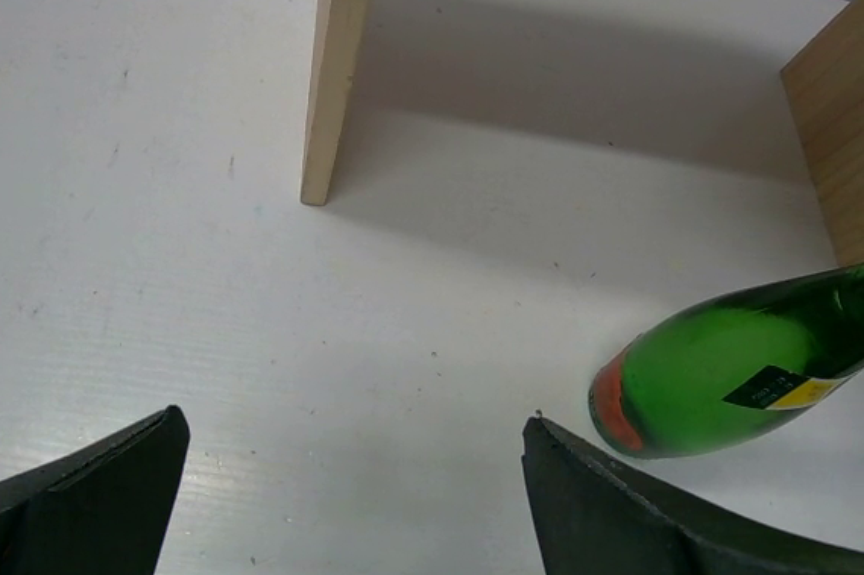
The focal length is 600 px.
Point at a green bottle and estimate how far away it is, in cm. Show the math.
Position in the image: (737, 364)
Opposite edges: (713, 299), (758, 434)
Span in the image = √((758 - 713)² + (434 - 299)²) = 142 px
Physical span ≈ 6.2 cm
Depth = focal length × physical span / span in the image = 600 × 6.2 / 142 = 26.2 cm
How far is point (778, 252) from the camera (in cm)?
41.2
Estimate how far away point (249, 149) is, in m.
0.353
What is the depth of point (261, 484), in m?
0.288
